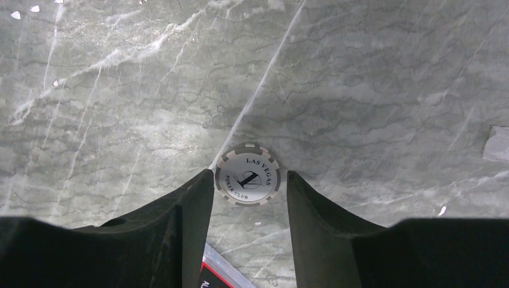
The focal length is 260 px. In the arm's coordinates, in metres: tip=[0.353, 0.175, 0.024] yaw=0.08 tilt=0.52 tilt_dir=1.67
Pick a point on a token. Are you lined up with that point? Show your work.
Token: pixel (248, 172)
Going straight down, the gripper lands at: (249, 174)
Error right in the image ~ 0.000 m
Error up in the image ~ 0.001 m
Image right, in the arm's axes = (cos(yaw), sin(yaw)) = (cos(0.08), sin(0.08)) = (0.997, 0.080)
Image up, in the arm's axes = (-sin(yaw), cos(yaw)) = (-0.080, 0.997)
Move = error right * image right + error up * image up = 0.000 * (0.997, 0.080) + 0.001 * (-0.080, 0.997) = (0.000, 0.001) m
Goal = tip + move = (0.353, 0.175) + (0.000, 0.001) = (0.353, 0.176) m
Length of the move = sqrt(0.000**2 + 0.001**2) = 0.001 m
Lined up (within 0.02 m)? 0.001 < 0.02, so yes
